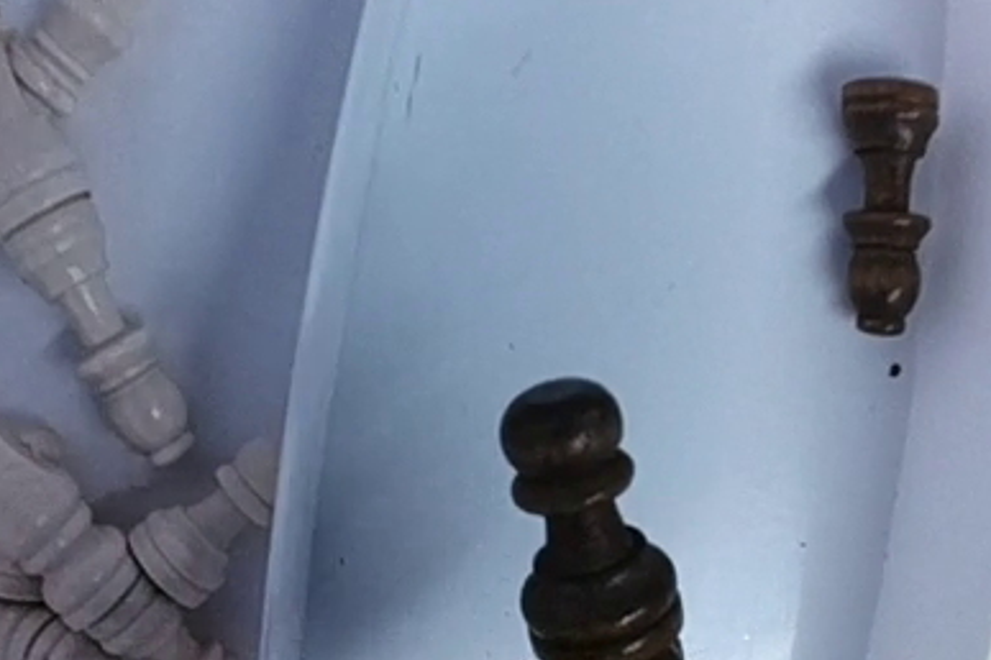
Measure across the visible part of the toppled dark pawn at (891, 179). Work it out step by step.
Actual size ≈ 4.2 cm
Edges: (891, 80), (891, 333)
Size in the image = 333 - 80 = 253 px
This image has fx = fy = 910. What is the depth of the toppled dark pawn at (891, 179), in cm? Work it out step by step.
Distance from the camera = focal length × actual size / size in the image = 910 × 4.2 / 253 = 15.1 cm
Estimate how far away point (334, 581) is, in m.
0.136
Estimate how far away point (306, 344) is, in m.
0.110
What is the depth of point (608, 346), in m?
0.146
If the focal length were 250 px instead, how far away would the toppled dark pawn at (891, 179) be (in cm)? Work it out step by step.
Distance from the camera = focal length × actual size / size in the image = 250 × 4.2 / 253 = 4.2 cm
